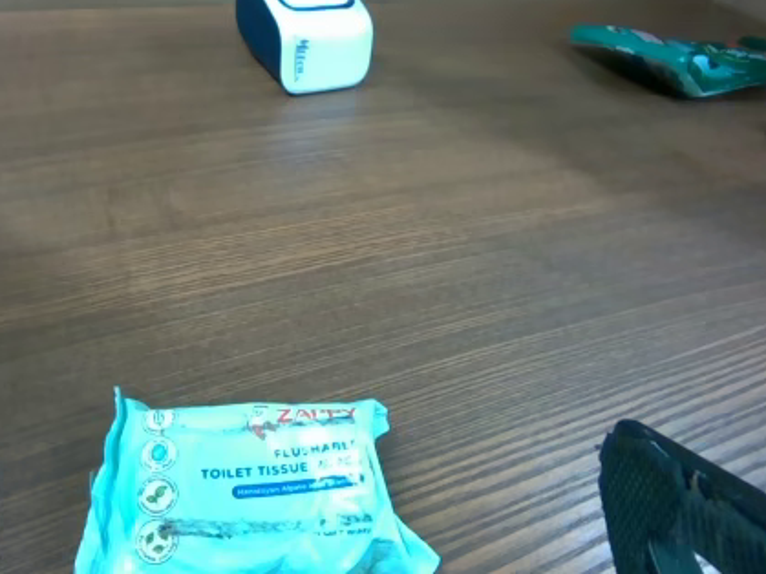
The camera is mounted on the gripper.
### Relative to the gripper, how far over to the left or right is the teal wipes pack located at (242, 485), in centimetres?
2.0 left

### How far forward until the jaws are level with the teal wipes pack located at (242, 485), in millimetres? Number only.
87

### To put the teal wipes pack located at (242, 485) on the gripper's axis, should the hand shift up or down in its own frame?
down

